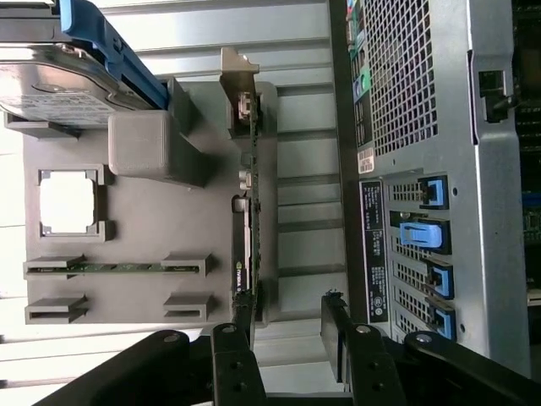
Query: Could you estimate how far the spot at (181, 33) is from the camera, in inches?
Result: About 11.4 in.
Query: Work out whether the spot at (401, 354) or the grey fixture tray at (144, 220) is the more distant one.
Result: The grey fixture tray at (144, 220).
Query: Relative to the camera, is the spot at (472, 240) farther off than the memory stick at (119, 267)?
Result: No.
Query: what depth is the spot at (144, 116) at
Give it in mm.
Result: About 146 mm.
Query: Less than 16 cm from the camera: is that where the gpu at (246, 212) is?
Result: No.
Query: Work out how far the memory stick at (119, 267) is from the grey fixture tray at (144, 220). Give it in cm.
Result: About 4.4 cm.
